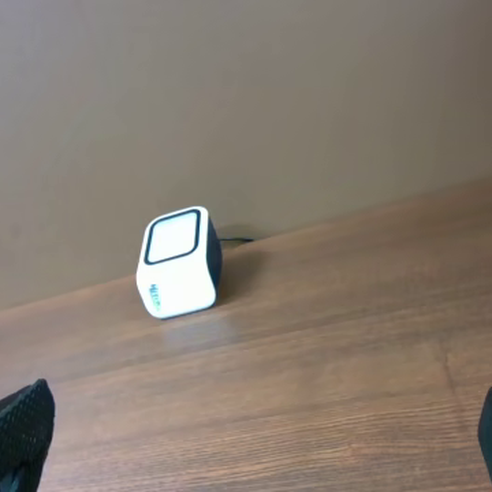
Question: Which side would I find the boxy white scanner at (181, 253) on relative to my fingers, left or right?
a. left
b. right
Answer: a

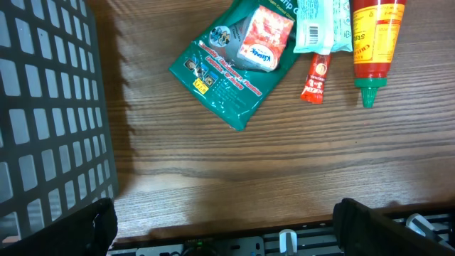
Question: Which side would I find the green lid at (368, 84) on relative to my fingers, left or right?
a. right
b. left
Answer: a

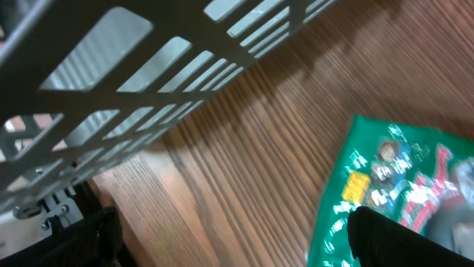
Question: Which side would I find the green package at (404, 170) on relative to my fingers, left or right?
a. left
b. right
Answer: b

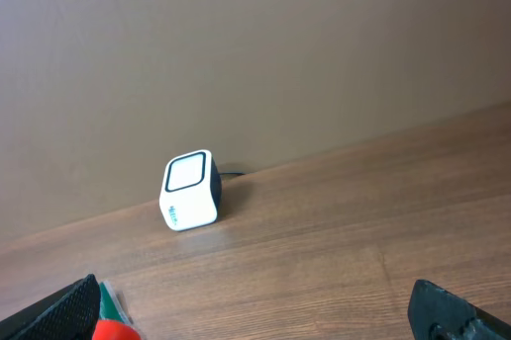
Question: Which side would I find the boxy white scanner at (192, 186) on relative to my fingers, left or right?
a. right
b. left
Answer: b

